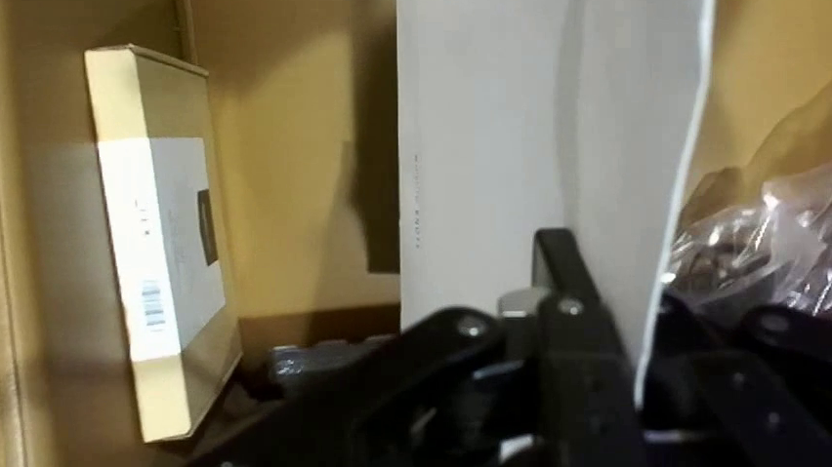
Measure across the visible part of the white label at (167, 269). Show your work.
Actual size ≈ 12.1 cm
Edges: (149, 140), (179, 351)
Size in the image = √((179 - 149)² + (351 - 140)²) = 213 px
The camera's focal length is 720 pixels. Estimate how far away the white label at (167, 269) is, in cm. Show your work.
Depth = focal length · actual size / size in the image = 720 · 12.1 / 213 = 40.9 cm
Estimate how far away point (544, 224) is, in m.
0.172
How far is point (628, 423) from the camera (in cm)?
9.1
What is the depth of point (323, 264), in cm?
55.9
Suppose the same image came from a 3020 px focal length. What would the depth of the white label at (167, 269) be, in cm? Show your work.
Depth = focal length · actual size / size in the image = 3020 · 12.1 / 213 = 171.6 cm
